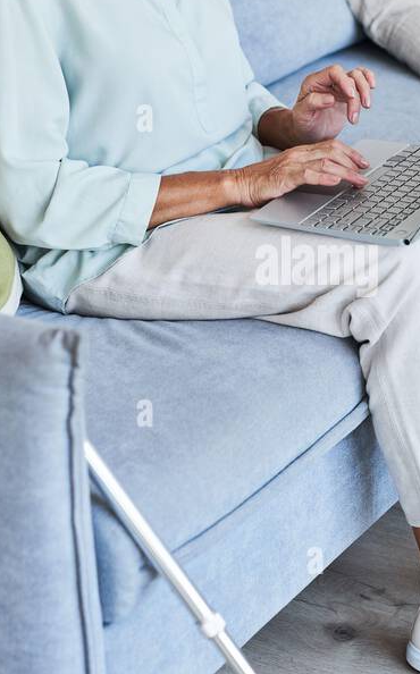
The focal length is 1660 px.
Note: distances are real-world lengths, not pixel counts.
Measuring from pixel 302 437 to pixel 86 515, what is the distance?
394mm

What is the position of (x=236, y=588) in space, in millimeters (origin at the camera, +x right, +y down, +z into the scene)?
(29, 267, 1770)

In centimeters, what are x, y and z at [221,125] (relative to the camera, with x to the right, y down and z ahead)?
(2, -28, 217)

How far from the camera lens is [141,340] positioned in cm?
191

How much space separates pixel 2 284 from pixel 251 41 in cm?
82

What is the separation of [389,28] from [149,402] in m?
1.22

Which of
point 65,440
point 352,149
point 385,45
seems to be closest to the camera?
point 65,440

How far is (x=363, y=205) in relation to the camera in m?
2.03

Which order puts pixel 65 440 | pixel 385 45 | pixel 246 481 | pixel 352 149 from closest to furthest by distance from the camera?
pixel 65 440 → pixel 246 481 → pixel 352 149 → pixel 385 45

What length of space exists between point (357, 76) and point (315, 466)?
1.78ft

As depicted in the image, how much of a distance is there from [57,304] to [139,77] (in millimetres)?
288

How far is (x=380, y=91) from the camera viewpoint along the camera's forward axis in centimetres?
266

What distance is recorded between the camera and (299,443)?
5.96ft

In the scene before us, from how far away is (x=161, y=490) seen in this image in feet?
5.40

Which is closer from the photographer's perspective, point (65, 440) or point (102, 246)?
point (65, 440)

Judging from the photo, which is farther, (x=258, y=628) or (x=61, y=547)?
(x=258, y=628)

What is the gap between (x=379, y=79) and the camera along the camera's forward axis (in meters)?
2.72

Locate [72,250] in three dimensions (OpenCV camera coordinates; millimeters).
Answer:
(-163, -103, 1981)

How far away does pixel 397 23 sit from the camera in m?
2.76

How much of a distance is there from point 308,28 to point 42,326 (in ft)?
4.51

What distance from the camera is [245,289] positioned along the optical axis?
6.32ft

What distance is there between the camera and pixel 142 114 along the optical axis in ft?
6.59

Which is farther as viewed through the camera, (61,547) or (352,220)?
(352,220)
